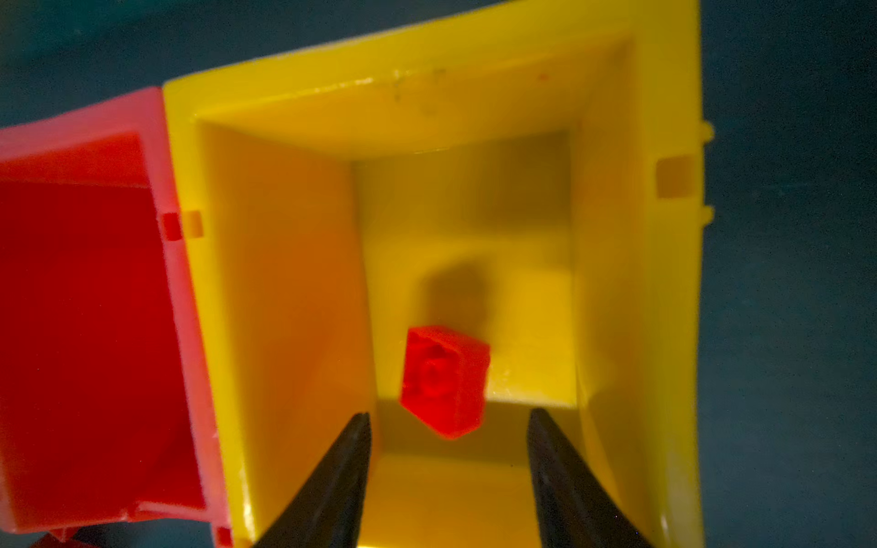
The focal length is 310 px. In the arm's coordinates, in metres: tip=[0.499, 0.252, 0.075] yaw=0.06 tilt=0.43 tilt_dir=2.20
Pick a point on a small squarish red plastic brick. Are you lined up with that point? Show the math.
Small squarish red plastic brick: at (446, 379)
Going straight down, the gripper lands at: (463, 404)
Gap right in the image ~ -0.008 m
Gap up in the image ~ 0.006 m
Image right, in the arm's axes = (cos(yaw), sin(yaw)) = (cos(0.06), sin(0.06)) = (0.998, 0.060)
Image up, in the arm's axes = (-sin(yaw), cos(yaw)) = (-0.060, 0.998)
Move = gap right * image right + gap up * image up = -0.008 * (0.998, 0.060) + 0.006 * (-0.060, 0.998) = (-0.008, 0.006) m
Goal = tip + move = (0.499, 0.252) + (-0.008, 0.006) = (0.491, 0.258) m
Distance to move = sqrt((-0.008)**2 + 0.006**2) = 0.010 m
Lined up (within 0.02 m)? 0.010 < 0.02, so yes
